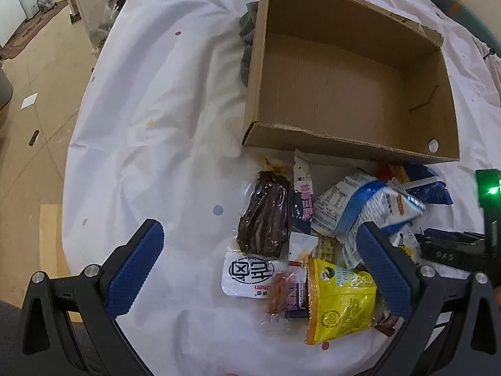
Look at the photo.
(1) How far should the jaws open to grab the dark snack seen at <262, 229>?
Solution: Around 4.3 cm, I'd say.
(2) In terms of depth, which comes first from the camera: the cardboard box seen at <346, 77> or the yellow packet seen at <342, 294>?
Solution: The yellow packet is closer to the camera.
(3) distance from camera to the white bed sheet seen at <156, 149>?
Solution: Estimated at 23.9 cm.
